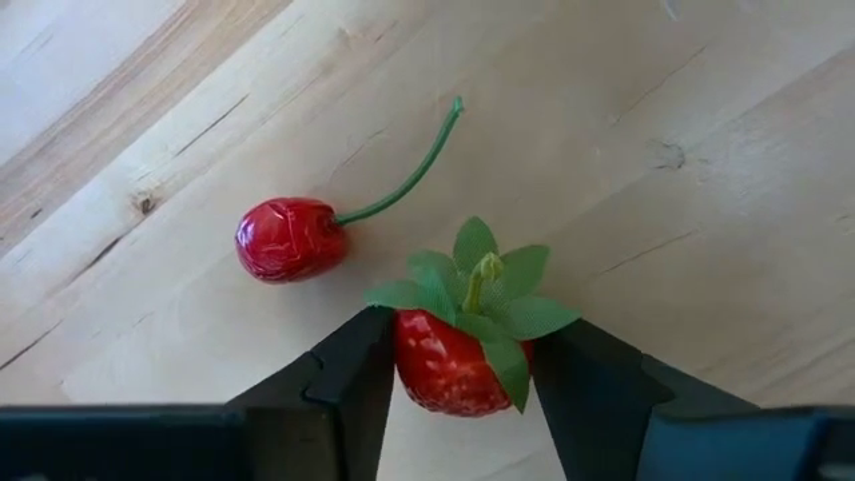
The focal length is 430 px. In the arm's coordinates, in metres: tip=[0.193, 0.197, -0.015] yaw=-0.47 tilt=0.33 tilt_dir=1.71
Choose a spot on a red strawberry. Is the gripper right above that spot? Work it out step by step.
Red strawberry: pixel (461, 350)
Where the gripper would land: (470, 320)
Gap right in the picture ≈ 0.000 m
Gap up in the picture ≈ -0.001 m
Picture right, in the arm's axes = (cos(yaw), sin(yaw)) = (cos(-0.47), sin(-0.47)) = (0.892, -0.453)
Picture up, in the arm's axes = (-sin(yaw), cos(yaw)) = (0.453, 0.892)
Move = gap right × picture right + gap up × picture up = 0.000 × (0.892, -0.453) + (-0.001) × (0.453, 0.892) = (0.000, -0.001) m
Target = tip + move = (0.193, 0.197) + (0.000, -0.001) = (0.193, 0.196) m
Length of the move = √(0.000² + (-0.001)²) = 0.001 m
Lined up (within 0.02 m)? 0.001 < 0.02, so yes
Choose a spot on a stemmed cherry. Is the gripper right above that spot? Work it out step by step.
Stemmed cherry: pixel (290, 238)
Where the gripper would land: (470, 320)
Gap right in the picture ≈ -0.039 m
Gap up in the picture ≈ 0.022 m
Picture right, in the arm's axes = (cos(yaw), sin(yaw)) = (cos(-0.47), sin(-0.47)) = (0.892, -0.453)
Picture up, in the arm's axes = (-sin(yaw), cos(yaw)) = (0.453, 0.892)
Move = gap right × picture right + gap up × picture up = -0.039 × (0.892, -0.453) + 0.022 × (0.453, 0.892) = (-0.025, 0.037) m
Target = tip + move = (0.193, 0.197) + (-0.025, 0.037) = (0.168, 0.234) m
Length of the move = √((-0.025)² + 0.037²) = 0.045 m
Lined up (within 0.02 m)? 0.045 ≥ 0.02, so no
